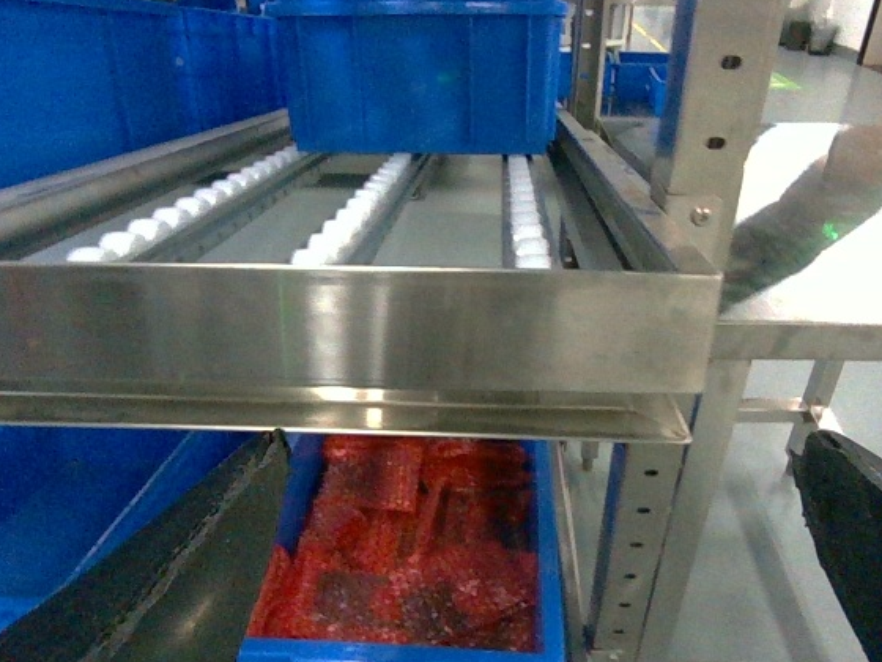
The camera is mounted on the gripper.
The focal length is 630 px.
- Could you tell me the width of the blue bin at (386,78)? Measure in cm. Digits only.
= 16.3
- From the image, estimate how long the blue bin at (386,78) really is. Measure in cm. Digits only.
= 31.5
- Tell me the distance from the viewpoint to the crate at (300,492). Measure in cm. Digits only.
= 84.2
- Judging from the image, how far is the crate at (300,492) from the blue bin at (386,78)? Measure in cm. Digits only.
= 54.2
